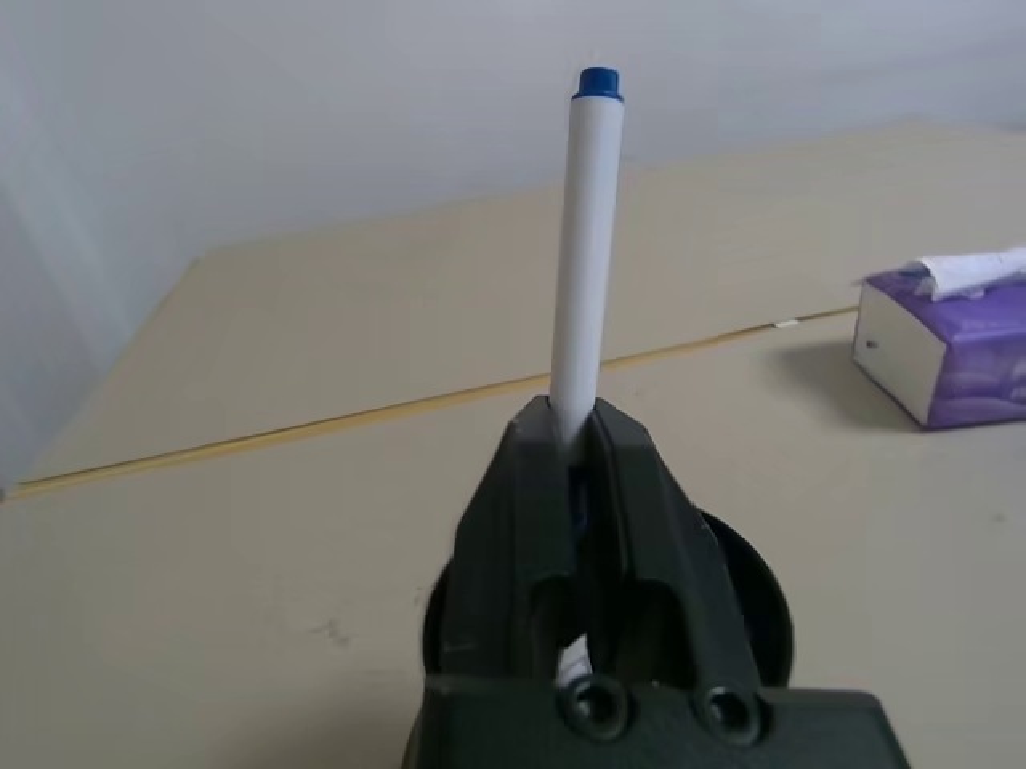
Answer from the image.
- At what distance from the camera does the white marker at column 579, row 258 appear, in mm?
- 115mm
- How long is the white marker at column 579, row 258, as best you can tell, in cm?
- 6.8cm
